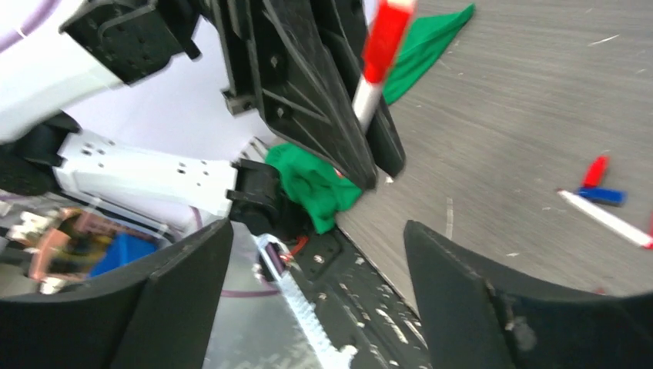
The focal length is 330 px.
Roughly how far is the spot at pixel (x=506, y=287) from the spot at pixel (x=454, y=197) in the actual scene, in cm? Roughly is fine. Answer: 35
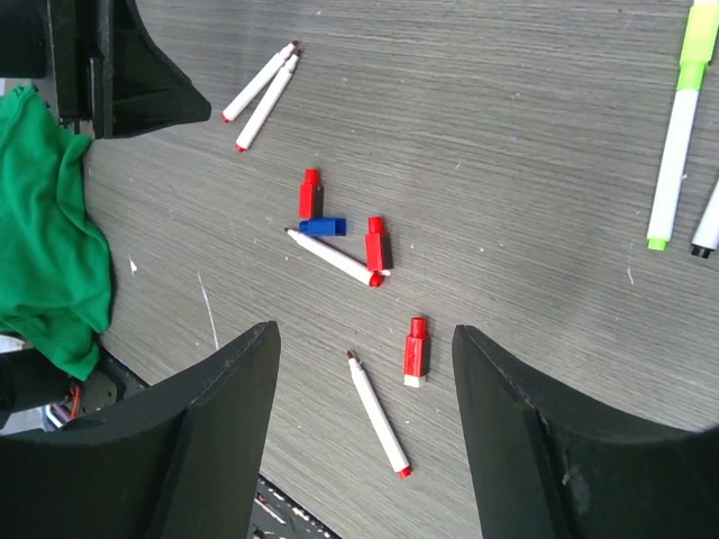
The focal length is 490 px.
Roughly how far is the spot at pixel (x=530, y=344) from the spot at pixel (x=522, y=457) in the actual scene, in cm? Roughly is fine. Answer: 19
